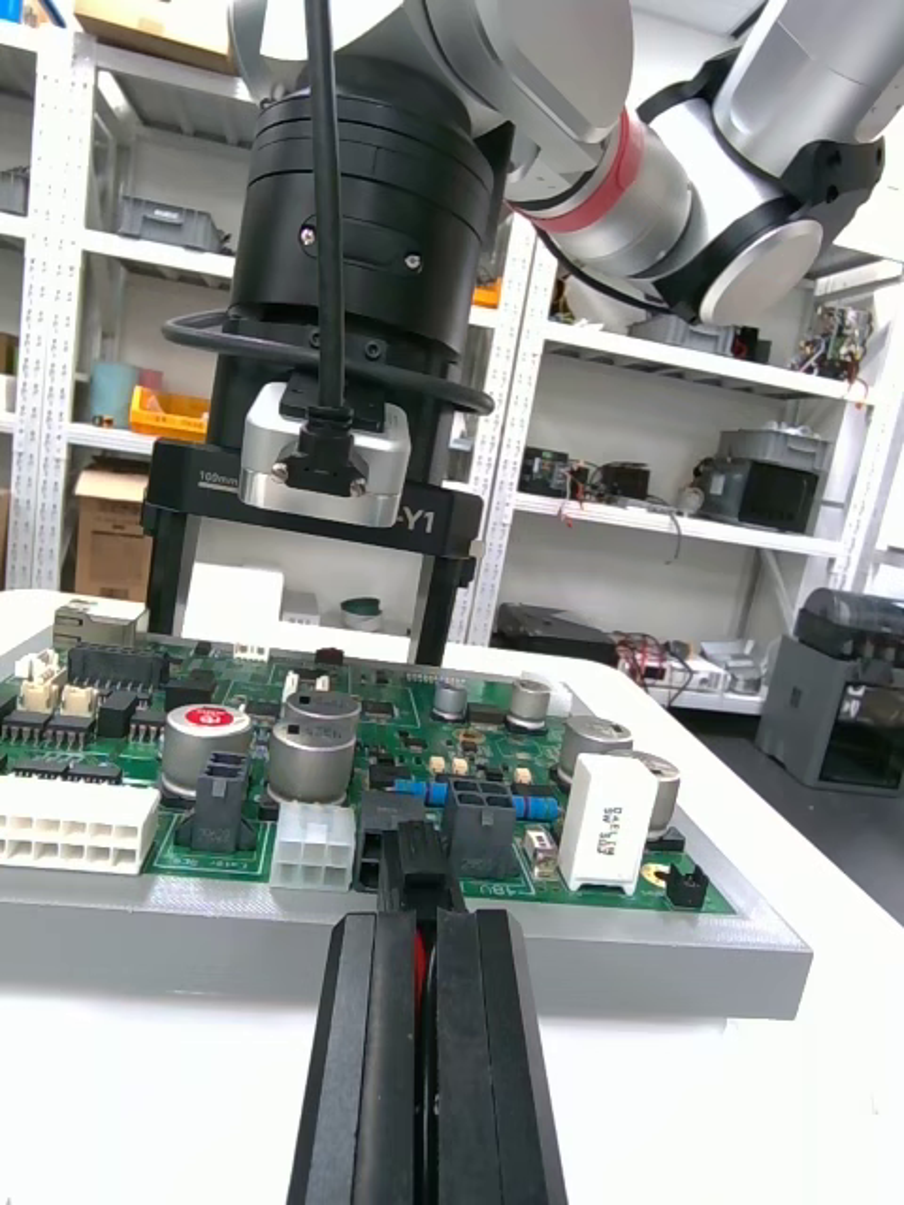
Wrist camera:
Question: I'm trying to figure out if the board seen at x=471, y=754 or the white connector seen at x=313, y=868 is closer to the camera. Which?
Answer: From the camera's viewpoint, the closer of the board seen at x=471, y=754 and the white connector seen at x=313, y=868 is the white connector.

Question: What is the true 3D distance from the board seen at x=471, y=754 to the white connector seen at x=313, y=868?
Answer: The direct distance between the board seen at x=471, y=754 and the white connector seen at x=313, y=868 works out to 85 millimeters.

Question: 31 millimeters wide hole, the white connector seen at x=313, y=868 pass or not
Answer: yes

